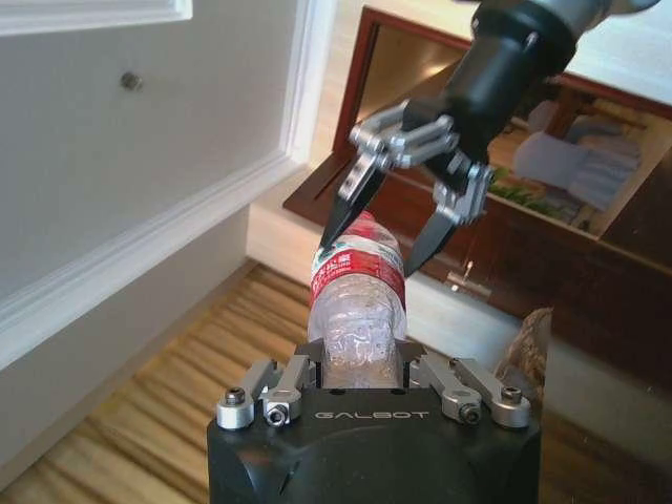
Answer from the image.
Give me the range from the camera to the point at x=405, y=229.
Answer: Roughly 2.240 m from the viewpoint.
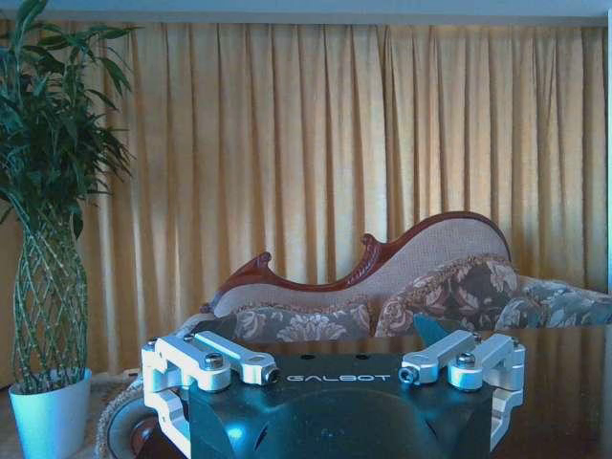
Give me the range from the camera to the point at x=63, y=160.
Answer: Roughly 1.728 m from the viewpoint.
